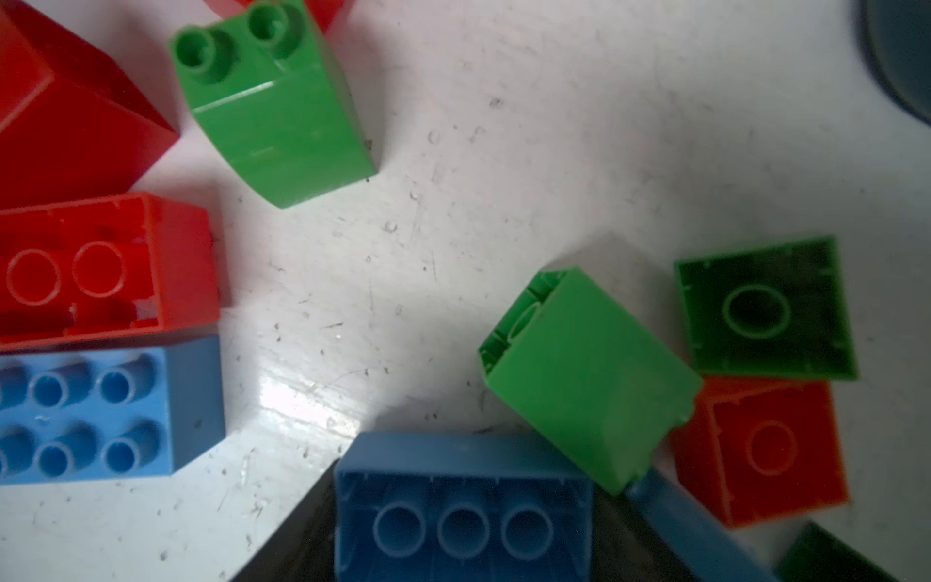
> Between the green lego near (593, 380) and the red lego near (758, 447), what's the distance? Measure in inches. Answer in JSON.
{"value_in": 2.1}
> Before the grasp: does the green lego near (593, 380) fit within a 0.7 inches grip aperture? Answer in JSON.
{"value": false}
